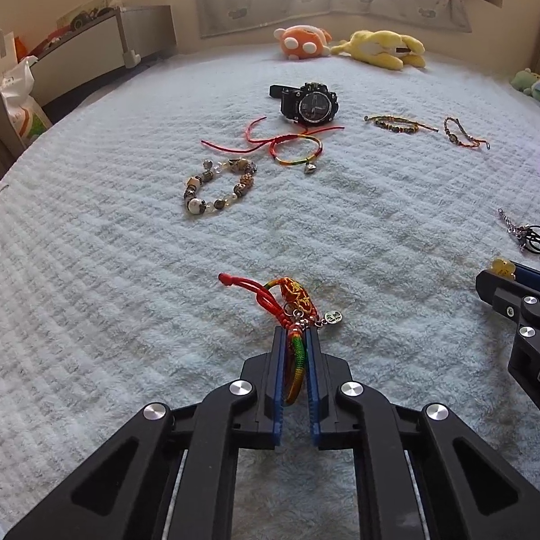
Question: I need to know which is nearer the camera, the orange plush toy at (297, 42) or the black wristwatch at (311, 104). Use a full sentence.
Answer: Of the orange plush toy at (297, 42) and the black wristwatch at (311, 104), the lower depth value goes to the black wristwatch.

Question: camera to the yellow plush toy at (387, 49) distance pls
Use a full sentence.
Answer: From the lens, the yellow plush toy at (387, 49) is about 50.3 centimetres away.

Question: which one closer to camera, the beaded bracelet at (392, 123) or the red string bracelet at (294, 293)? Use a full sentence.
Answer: Weighing the beaded bracelet at (392, 123) against the red string bracelet at (294, 293) for camera distance, the nearer is the red string bracelet.

